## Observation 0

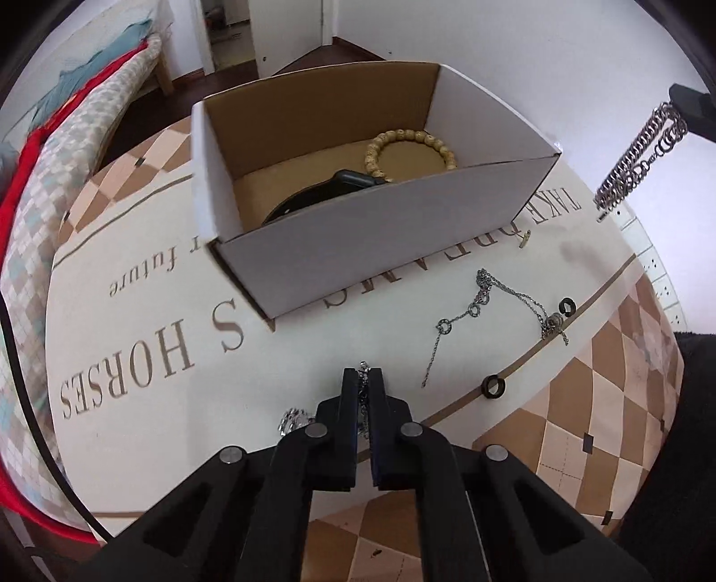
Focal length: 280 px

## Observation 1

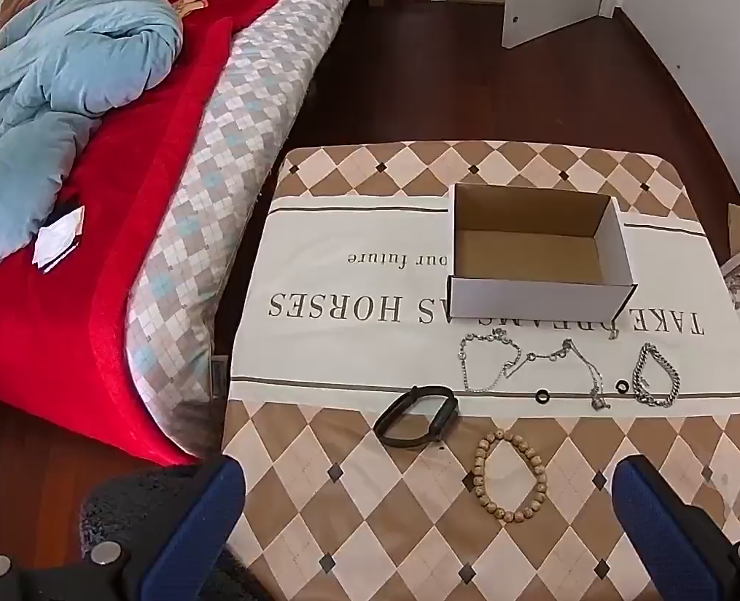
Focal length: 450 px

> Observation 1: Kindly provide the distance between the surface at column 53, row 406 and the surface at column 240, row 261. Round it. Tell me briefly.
0.40 m or so.
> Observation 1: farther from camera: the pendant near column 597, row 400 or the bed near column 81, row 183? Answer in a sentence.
The bed lies farther out.
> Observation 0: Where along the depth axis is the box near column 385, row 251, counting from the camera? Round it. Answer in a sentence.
Its depth is about 0.13 m.
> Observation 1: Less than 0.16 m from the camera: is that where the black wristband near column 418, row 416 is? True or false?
False
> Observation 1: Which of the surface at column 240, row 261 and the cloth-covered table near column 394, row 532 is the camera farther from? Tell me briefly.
Farther: the surface at column 240, row 261
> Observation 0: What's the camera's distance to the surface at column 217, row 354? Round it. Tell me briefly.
Depth: 0.13 m.
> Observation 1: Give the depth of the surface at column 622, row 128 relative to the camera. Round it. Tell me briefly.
1.26 m or so.
